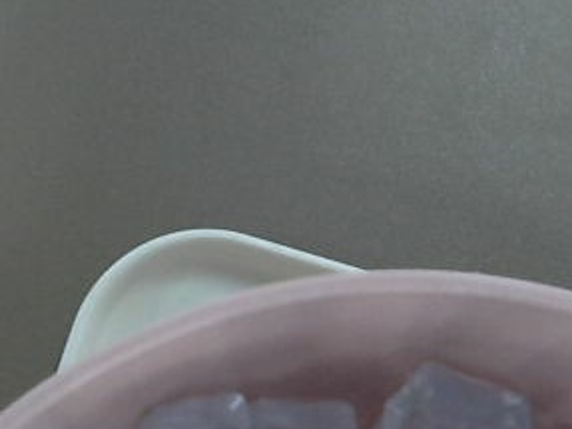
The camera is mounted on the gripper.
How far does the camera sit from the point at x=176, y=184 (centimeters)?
approximately 25.5 cm
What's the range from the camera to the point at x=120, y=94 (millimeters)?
approximately 260 mm
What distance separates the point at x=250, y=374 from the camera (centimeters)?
approximately 17.2 cm
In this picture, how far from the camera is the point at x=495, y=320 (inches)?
approximately 6.6 in
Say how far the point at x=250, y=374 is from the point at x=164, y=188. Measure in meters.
approximately 0.094 m
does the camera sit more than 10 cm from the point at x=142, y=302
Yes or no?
yes
